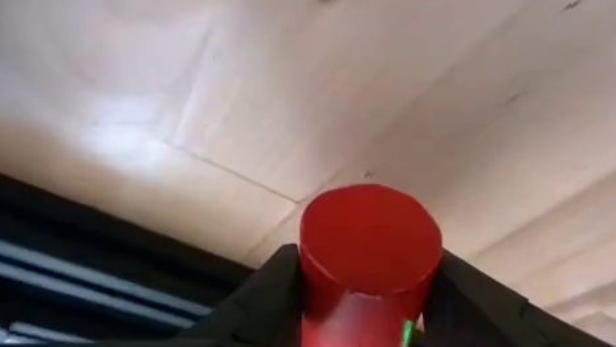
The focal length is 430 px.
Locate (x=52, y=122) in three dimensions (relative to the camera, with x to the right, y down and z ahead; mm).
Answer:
(-66, -13, 111)

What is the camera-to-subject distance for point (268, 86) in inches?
3.99

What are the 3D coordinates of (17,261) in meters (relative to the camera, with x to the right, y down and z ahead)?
(-0.085, 0.026, 0.124)

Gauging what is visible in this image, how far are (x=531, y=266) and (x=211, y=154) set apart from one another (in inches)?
4.67

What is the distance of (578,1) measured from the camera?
0.277ft

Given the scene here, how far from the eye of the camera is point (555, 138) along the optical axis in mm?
109

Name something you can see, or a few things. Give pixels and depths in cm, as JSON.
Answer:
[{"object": "red cylinder block", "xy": [368, 261], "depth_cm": 8.5}]

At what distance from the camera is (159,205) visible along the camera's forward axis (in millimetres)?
134

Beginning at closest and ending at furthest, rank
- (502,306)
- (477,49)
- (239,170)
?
(502,306)
(477,49)
(239,170)

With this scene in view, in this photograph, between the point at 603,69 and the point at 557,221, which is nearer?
the point at 603,69

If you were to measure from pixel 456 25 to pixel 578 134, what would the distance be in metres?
0.047

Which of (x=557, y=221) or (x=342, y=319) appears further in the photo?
(x=557, y=221)

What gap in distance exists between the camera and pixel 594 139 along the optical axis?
10.9 cm

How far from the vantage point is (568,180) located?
0.394 ft

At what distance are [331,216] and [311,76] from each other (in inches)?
1.27

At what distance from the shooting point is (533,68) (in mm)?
95

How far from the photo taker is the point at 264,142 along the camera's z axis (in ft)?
0.374

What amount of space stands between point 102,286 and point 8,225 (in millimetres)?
33
